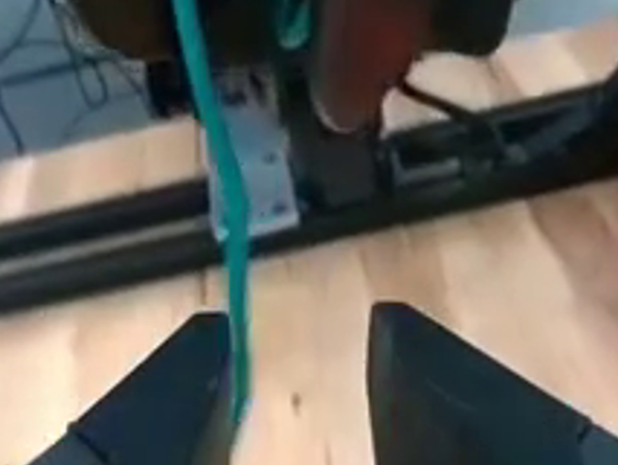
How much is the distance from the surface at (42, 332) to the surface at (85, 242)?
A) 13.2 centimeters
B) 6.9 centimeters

B

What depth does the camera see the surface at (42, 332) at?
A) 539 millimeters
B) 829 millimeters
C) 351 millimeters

A

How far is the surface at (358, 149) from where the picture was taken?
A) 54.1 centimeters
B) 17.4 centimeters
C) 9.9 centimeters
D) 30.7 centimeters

A

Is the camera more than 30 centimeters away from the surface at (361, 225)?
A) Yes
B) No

A

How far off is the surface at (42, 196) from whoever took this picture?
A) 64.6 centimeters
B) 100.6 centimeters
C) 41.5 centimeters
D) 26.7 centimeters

A

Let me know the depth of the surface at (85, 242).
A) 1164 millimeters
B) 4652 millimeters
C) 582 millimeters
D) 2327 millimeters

C

